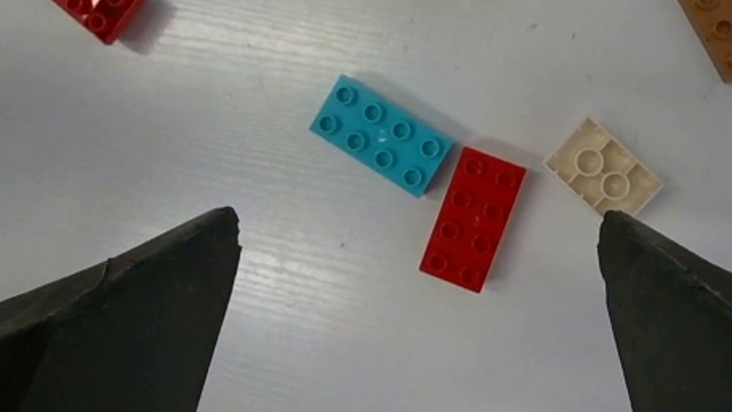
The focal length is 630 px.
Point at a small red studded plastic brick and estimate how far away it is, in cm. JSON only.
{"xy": [484, 188], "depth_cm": 29.7}
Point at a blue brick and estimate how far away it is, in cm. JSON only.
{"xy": [374, 132], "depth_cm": 30.1}
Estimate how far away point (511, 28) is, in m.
0.31
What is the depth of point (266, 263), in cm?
32.7
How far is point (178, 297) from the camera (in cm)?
11.7
